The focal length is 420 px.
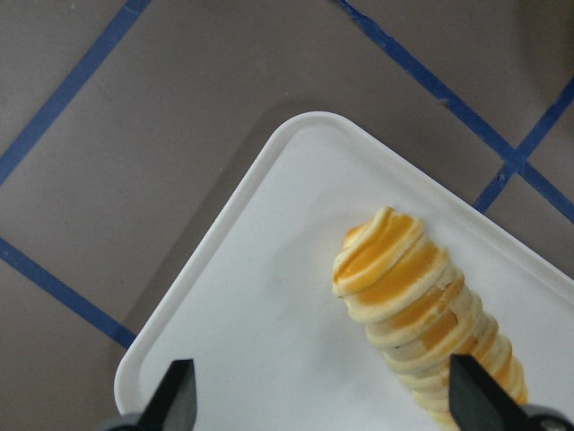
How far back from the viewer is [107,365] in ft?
0.819

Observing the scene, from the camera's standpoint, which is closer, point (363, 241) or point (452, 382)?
point (452, 382)

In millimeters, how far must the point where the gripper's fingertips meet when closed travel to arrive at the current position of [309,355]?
105

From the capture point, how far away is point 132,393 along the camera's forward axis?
248mm

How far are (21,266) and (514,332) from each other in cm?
30.9

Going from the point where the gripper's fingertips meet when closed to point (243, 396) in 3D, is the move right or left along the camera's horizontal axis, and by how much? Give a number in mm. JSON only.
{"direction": "left", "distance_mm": 40}

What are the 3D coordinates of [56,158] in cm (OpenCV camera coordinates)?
(-13.4, -3.3, 23.9)

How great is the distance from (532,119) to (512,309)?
123 mm

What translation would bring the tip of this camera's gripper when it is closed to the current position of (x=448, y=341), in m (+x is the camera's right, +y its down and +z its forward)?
(0.074, 0.010, 0.063)

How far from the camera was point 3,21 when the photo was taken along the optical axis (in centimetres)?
23.1

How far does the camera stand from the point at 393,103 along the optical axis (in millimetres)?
257

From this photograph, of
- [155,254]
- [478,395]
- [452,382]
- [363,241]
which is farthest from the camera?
[155,254]

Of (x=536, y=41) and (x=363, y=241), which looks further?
(x=536, y=41)

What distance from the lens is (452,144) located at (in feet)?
0.862

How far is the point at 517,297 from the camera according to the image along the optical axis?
0.894 feet

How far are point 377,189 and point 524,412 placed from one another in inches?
6.35

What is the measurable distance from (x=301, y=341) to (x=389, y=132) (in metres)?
0.141

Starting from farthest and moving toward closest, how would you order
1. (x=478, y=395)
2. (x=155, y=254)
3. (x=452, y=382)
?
1. (x=155, y=254)
2. (x=452, y=382)
3. (x=478, y=395)

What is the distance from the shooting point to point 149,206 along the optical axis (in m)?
0.246

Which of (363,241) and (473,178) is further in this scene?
(473,178)

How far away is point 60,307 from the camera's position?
0.245 metres

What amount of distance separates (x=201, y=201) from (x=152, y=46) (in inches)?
3.68

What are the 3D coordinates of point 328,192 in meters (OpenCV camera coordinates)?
(0.024, -0.014, 0.255)

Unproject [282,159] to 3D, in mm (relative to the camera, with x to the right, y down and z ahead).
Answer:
(-4, -34, 250)

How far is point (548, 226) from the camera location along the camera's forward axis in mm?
273

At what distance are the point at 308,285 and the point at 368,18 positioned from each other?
0.546 ft

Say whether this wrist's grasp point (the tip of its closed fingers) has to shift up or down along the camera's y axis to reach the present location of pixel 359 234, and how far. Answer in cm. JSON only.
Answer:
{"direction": "up", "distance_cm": 4.7}
